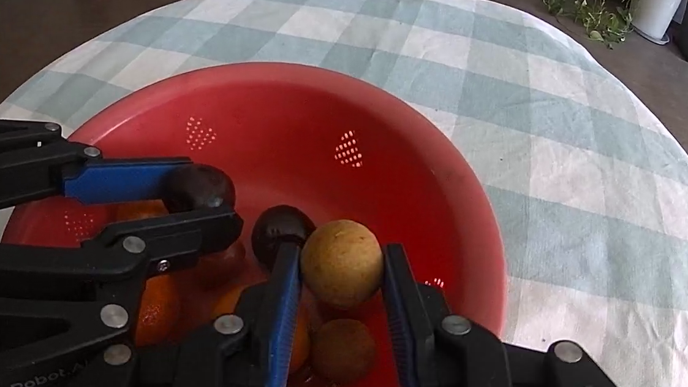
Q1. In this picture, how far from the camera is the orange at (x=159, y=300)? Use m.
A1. 0.130 m, roughly.

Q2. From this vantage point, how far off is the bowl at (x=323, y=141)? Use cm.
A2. It's 18.3 cm away.

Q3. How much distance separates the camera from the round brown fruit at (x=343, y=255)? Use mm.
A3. Somewhere near 109 mm.

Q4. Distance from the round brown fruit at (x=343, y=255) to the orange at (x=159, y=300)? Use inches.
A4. Straight line: 3.2 in.

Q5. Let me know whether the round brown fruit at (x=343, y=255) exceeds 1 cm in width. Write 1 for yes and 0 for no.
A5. 1

